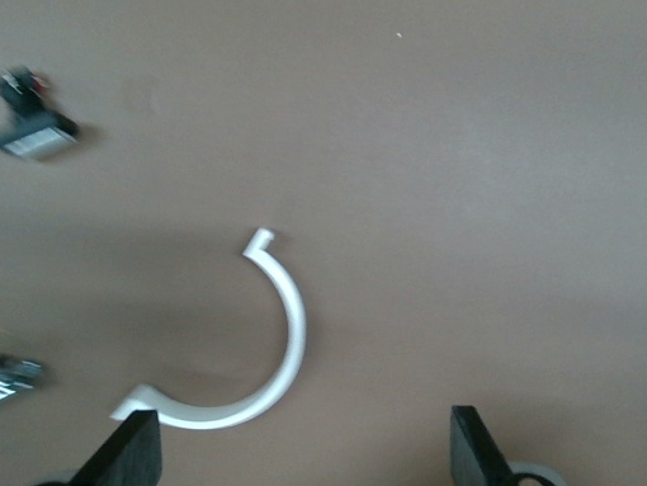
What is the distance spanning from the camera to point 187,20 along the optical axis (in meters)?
0.396

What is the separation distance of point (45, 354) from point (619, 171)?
518mm

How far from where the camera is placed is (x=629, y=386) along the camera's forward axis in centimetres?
44.2

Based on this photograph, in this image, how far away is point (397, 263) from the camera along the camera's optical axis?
423 millimetres

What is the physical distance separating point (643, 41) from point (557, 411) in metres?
0.337

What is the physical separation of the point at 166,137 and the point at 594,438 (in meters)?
0.464

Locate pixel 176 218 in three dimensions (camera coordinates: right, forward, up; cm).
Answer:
(-12.1, 41.1, 2.0)

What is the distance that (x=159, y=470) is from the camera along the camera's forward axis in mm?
157

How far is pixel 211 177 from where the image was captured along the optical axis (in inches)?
16.10

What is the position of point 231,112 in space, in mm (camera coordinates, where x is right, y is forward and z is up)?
(-76, 405, 108)

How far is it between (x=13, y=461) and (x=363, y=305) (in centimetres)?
32.4

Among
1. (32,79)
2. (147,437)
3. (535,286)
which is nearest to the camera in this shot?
(147,437)

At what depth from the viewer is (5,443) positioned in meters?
0.423

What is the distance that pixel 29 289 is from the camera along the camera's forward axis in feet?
1.350

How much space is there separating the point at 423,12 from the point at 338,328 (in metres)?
0.276

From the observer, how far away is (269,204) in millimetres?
413

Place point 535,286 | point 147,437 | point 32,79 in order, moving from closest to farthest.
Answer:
point 147,437 < point 32,79 < point 535,286

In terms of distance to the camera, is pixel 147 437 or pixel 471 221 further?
pixel 471 221

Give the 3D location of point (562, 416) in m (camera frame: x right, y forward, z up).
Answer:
(0.218, 0.442, -0.158)

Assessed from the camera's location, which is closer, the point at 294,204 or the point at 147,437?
the point at 147,437

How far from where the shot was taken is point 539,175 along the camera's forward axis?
420 mm

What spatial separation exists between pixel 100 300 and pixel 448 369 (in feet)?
0.996

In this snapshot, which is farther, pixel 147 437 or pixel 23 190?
pixel 23 190
